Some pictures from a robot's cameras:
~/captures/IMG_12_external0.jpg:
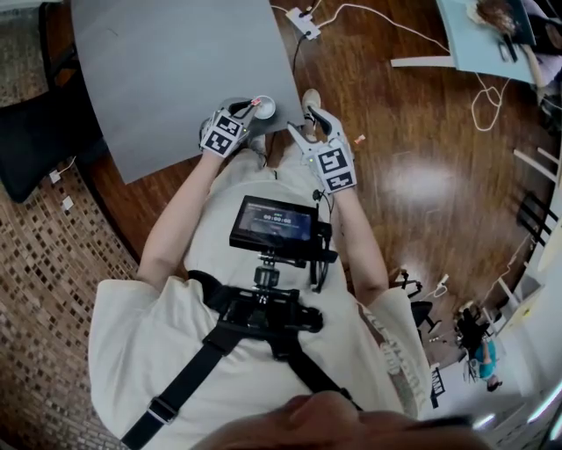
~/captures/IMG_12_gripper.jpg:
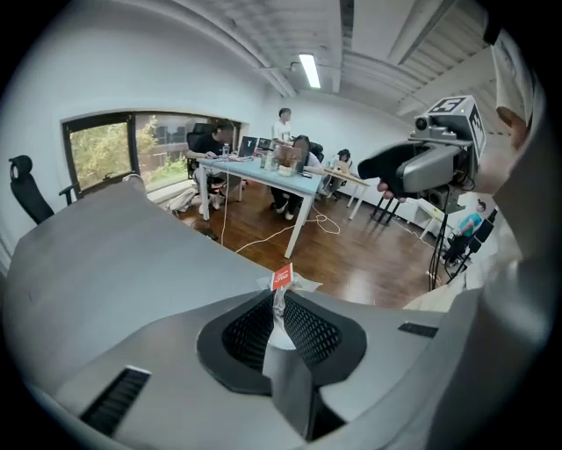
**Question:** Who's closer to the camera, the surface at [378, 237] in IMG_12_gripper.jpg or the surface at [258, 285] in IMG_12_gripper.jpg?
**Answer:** the surface at [258, 285] in IMG_12_gripper.jpg

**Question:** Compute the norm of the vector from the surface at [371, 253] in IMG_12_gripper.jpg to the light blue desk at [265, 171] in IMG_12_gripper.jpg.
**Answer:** around 1.82 meters

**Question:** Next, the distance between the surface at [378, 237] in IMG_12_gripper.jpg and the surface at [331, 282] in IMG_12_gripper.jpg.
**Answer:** around 1.65 meters

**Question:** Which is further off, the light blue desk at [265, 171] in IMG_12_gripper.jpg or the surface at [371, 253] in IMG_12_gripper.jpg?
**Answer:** the surface at [371, 253] in IMG_12_gripper.jpg

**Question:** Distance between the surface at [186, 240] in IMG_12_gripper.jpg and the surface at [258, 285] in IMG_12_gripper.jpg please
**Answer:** around 0.23 meters

